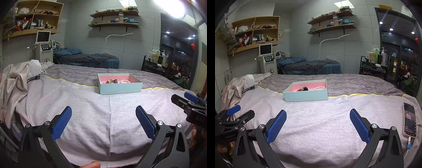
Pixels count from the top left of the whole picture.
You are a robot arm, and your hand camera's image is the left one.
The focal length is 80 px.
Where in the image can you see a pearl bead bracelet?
[124,80]

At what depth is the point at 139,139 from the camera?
0.463ft

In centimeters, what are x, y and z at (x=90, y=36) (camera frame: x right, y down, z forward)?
(-33.7, -126.0, 186.2)

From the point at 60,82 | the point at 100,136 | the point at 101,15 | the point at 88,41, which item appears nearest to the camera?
the point at 100,136

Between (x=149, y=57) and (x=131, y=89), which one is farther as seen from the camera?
(x=149, y=57)

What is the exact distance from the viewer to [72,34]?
7.165 feet

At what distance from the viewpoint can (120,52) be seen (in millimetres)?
1603

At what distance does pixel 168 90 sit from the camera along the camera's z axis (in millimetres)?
353

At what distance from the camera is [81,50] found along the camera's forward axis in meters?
2.149

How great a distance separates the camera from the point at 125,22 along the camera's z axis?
1.184 metres

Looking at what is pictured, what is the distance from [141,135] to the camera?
0.148 m

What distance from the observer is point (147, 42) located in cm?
123.9

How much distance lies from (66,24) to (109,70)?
3032 mm

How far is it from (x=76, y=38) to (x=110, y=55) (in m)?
1.560

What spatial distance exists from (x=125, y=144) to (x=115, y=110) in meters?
0.109

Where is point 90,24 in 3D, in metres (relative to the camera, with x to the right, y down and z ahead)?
(-0.327, -1.457, 1.543)

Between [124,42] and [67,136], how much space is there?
68.83 inches

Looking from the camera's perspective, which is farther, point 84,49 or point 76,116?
point 84,49

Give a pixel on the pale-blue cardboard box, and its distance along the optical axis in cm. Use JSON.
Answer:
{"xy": [120, 88], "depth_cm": 32.6}
